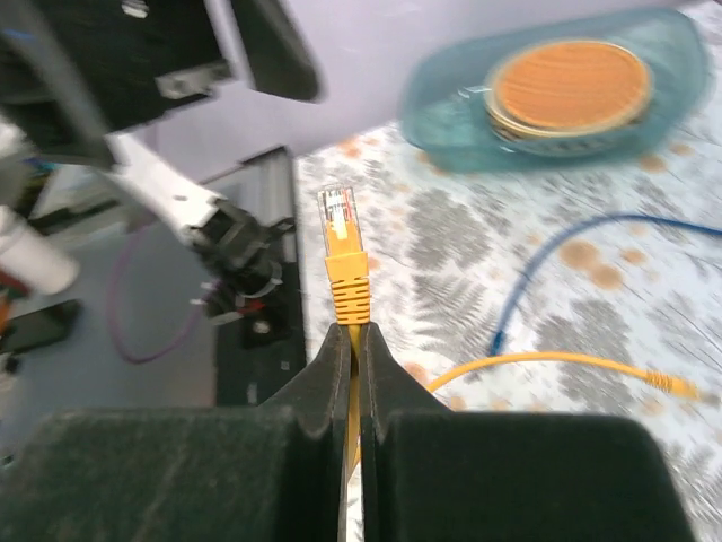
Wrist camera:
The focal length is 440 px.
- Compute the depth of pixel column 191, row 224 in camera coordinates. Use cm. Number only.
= 51.1
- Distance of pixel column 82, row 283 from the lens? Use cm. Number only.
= 79.6
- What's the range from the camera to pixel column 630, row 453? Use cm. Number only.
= 3.2
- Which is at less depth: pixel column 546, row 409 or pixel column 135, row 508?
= pixel column 135, row 508
